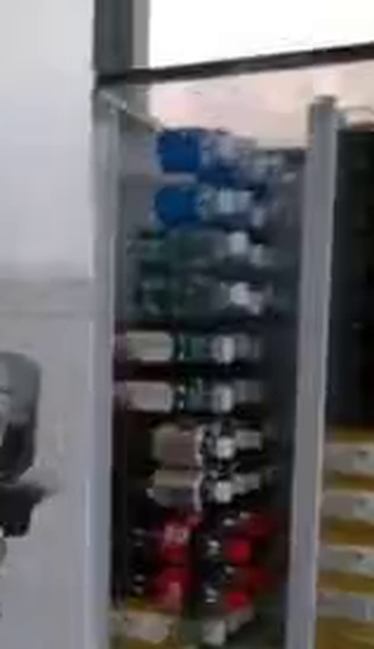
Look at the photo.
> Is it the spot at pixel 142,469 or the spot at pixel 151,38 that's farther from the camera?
The spot at pixel 151,38
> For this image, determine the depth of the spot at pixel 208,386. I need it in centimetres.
Approx. 115.8 cm
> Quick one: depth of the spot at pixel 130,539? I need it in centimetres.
Approx. 118.9 cm
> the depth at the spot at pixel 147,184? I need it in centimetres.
Approx. 119.3 cm
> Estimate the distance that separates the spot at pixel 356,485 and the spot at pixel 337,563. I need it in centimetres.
Approx. 11.5 cm
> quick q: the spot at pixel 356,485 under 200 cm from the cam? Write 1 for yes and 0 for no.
1
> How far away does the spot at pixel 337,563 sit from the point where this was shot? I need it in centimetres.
Approx. 106.8 cm
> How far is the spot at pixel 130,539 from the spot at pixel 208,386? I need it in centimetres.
Approx. 27.3 cm
